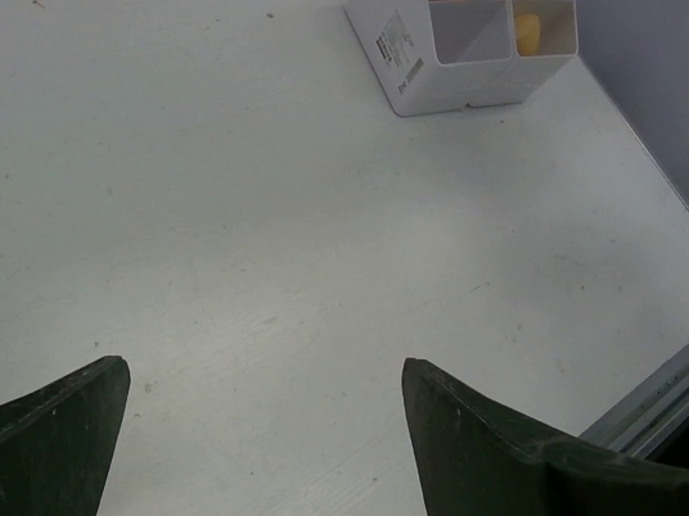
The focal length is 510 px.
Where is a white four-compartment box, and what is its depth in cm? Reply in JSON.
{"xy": [420, 50], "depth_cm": 44.0}
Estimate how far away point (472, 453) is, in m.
0.096
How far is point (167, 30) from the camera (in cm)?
44.1
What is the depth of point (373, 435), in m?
0.379
